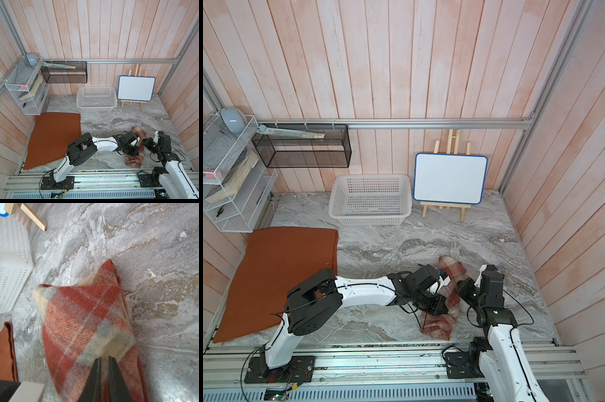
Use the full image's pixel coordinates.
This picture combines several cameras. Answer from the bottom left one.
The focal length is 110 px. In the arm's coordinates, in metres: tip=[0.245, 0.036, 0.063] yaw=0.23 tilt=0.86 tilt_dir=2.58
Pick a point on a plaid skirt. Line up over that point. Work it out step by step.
Plaid skirt: pixel (87, 320)
Going straight down, the gripper lands at: (107, 364)
Offset right in the picture ~ -0.021 m
Offset up in the picture ~ 0.035 m
Picture right, in the arm's axes = (cos(yaw), sin(yaw)) = (cos(0.23), sin(0.23)) = (0.974, 0.228)
Picture up, in the arm's axes = (-sin(yaw), cos(yaw)) = (-0.228, 0.974)
Move = offset right * picture right + offset up * picture up = -0.021 * (0.974, 0.228) + 0.035 * (-0.228, 0.974) = (-0.028, 0.029) m
New position = tip + move = (0.245, 0.036) + (-0.028, 0.029) = (0.217, 0.065) m
Length of the move = sqrt((-0.028)**2 + 0.029**2) = 0.040 m
Lined up before the move (within 0.02 m)? 0.040 >= 0.02, so no
